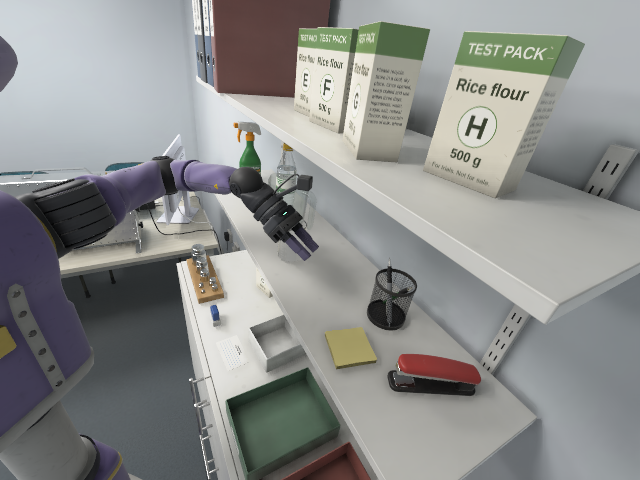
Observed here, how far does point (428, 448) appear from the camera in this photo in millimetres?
439

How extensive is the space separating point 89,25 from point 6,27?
19.59 inches

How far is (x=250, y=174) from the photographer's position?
0.575 meters

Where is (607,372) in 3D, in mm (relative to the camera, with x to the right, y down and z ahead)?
(394, 182, 420)

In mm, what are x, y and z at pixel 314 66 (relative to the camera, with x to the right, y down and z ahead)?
(-10, -306, 539)

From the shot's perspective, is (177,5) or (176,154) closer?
(176,154)

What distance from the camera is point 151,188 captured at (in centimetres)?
59.8

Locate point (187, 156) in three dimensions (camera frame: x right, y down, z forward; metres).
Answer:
(-1.352, -0.852, 3.124)

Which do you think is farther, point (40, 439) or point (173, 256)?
point (173, 256)

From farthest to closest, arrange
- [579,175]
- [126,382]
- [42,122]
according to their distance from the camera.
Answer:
[42,122] → [126,382] → [579,175]

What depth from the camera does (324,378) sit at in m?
0.518

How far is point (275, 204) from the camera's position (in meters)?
0.577

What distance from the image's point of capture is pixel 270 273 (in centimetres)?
73.7

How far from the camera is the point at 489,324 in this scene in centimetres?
56.5

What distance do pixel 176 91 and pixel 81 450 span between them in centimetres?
295.5

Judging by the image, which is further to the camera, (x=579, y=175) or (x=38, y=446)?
(x=38, y=446)

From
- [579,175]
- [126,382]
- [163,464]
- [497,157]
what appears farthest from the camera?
[126,382]

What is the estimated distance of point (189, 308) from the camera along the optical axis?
119.9 cm

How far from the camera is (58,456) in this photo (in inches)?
20.76

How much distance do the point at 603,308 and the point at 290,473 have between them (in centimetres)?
76.1

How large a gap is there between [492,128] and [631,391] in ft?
1.302

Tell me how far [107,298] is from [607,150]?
281.0 centimetres

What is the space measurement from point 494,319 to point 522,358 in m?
0.073
